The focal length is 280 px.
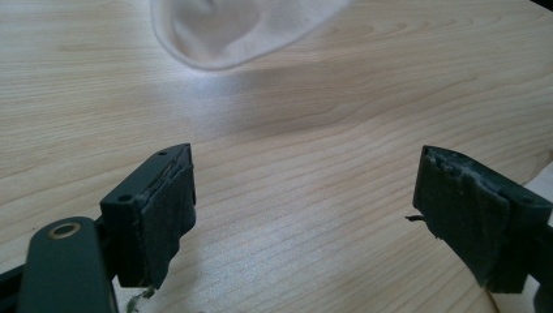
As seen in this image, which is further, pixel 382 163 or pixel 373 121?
pixel 373 121

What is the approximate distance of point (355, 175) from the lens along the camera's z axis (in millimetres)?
151

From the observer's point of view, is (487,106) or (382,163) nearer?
(382,163)

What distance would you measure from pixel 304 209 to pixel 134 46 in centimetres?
15.6

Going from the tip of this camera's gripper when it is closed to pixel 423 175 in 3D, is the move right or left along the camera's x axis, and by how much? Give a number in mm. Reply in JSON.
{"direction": "right", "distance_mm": 37}

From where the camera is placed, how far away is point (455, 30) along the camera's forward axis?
31.4cm

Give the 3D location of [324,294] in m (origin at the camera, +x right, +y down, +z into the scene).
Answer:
(0.018, 0.053, 0.109)

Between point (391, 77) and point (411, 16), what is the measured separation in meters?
0.146

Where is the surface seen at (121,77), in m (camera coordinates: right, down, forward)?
(-0.092, -0.047, 0.166)

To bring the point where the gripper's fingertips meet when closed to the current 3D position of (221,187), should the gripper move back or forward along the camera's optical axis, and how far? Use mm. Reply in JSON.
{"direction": "forward", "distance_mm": 18}

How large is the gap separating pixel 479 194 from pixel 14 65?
22.3 centimetres

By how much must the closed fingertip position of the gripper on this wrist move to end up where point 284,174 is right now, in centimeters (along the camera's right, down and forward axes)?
(-0.5, 0.1, 2.9)

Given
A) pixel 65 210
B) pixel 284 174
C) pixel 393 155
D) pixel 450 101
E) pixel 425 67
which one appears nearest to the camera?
pixel 65 210

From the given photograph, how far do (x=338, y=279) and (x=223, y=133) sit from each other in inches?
3.57

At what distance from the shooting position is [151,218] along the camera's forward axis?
0.217 ft

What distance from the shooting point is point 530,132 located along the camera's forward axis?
0.686 feet

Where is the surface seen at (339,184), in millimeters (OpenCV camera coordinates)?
(32, 14, 145)

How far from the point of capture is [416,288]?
0.117 metres

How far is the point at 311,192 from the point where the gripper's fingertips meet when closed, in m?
0.028

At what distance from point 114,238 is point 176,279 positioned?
0.158ft

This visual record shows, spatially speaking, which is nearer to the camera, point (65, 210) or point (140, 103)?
point (65, 210)

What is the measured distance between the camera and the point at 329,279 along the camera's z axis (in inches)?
4.46

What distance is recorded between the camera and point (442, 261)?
5.03 inches

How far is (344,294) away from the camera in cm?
11.1

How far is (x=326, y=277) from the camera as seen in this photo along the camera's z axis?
114 millimetres

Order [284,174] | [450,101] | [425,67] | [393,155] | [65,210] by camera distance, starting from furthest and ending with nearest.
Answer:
[425,67] → [450,101] → [393,155] → [284,174] → [65,210]
